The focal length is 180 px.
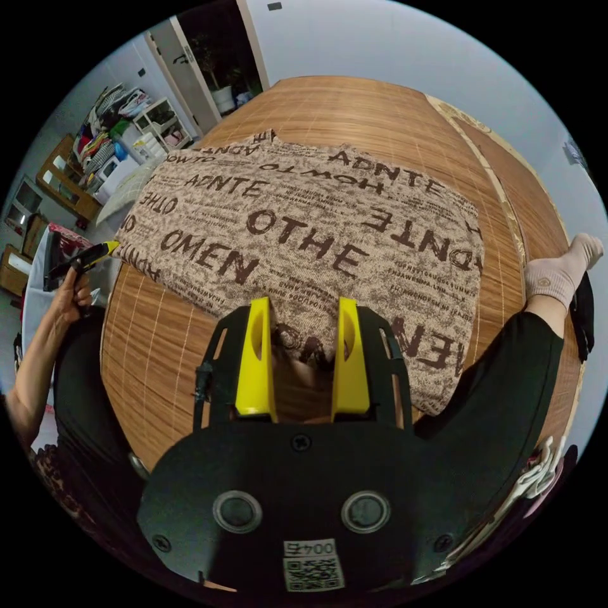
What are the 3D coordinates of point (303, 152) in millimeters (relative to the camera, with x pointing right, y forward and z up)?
(-4, 236, 270)

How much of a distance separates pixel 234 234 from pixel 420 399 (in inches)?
10.55

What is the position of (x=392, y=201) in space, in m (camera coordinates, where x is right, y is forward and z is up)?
(0.113, 0.190, 0.140)

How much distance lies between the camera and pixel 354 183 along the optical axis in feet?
0.67

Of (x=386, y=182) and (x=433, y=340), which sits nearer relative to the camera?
(x=433, y=340)

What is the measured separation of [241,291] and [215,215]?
13.2 centimetres

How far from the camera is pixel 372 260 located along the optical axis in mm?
169

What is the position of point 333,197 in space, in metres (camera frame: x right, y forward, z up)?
(0.035, 0.197, 0.141)

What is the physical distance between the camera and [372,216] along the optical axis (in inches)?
7.24

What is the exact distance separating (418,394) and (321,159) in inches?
13.44

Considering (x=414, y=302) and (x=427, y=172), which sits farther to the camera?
(x=427, y=172)

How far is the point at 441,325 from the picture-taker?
0.14 meters

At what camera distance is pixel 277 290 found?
16.8 centimetres

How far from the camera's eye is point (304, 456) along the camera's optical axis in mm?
42

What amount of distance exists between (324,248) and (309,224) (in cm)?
3.8

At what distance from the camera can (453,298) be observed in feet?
0.48

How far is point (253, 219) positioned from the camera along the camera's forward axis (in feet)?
0.65

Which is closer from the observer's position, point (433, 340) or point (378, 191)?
point (433, 340)

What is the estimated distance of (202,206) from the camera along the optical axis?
21.6cm

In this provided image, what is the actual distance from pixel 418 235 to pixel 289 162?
22.8 cm

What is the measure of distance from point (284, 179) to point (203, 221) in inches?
5.09
